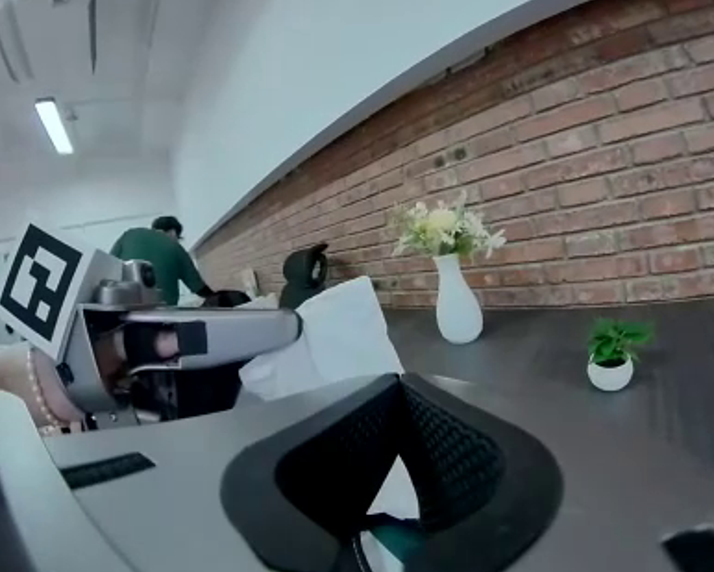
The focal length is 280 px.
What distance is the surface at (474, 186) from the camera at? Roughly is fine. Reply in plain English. Seen from the camera, the surface at (474, 186) lies at a depth of 66 centimeters.
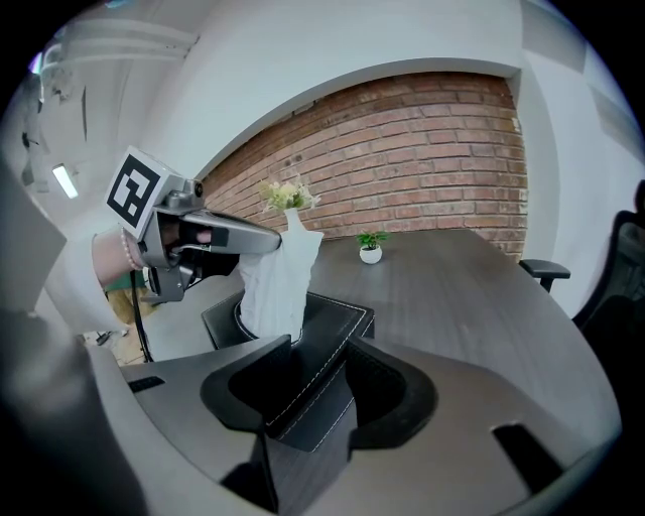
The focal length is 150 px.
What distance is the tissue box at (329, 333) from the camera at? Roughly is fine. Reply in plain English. Seen from the camera, the tissue box at (329, 333) lies at a depth of 12 centimeters.
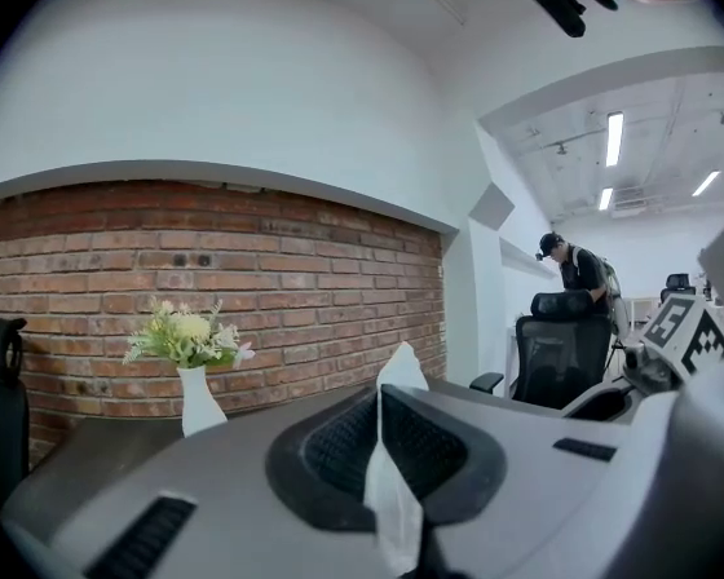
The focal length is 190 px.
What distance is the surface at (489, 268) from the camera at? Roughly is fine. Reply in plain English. Seen from the camera, the surface at (489, 268) lies at a depth of 98 centimeters.
